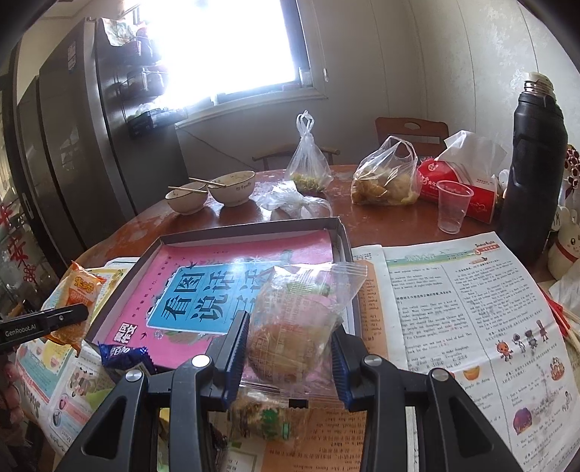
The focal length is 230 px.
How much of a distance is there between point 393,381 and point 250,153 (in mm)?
1400

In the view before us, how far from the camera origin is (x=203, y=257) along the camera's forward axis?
0.335 m

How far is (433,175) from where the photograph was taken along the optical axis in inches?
15.24

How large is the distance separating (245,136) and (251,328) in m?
1.357

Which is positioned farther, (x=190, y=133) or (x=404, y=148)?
(x=190, y=133)

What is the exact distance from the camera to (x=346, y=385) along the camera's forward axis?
6.6cm

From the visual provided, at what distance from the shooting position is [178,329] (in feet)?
0.722

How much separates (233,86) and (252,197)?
1.084 m

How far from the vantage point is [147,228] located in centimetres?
51.7

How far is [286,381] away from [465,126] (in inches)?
48.61

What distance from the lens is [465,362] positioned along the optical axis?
14.3 cm

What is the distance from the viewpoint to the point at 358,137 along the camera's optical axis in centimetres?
122.2

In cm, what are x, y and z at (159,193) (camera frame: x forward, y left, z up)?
(106.3, 68.2, 23.5)

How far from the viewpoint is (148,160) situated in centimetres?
96.8

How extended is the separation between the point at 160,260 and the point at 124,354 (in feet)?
0.754

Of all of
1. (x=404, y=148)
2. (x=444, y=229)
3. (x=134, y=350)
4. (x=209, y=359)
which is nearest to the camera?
(x=209, y=359)

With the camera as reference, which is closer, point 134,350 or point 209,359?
point 209,359

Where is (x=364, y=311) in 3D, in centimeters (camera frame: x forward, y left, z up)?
(22.1, -7.8, -7.7)

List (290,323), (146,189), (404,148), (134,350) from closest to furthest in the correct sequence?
(290,323)
(134,350)
(404,148)
(146,189)

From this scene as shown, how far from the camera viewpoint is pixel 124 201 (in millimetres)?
813

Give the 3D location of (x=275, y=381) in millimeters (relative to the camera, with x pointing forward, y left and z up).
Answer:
(87, 6, -64)

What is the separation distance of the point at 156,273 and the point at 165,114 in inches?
37.82

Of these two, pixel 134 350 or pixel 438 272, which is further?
pixel 438 272
